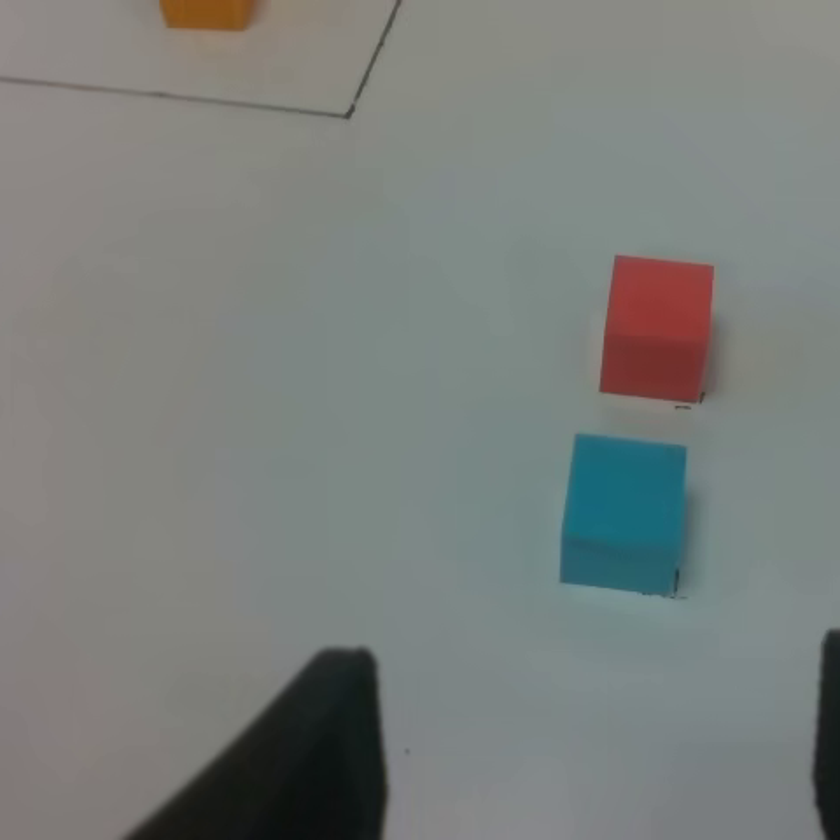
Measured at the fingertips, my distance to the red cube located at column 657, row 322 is 30 cm.
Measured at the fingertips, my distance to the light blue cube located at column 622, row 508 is 25 cm.
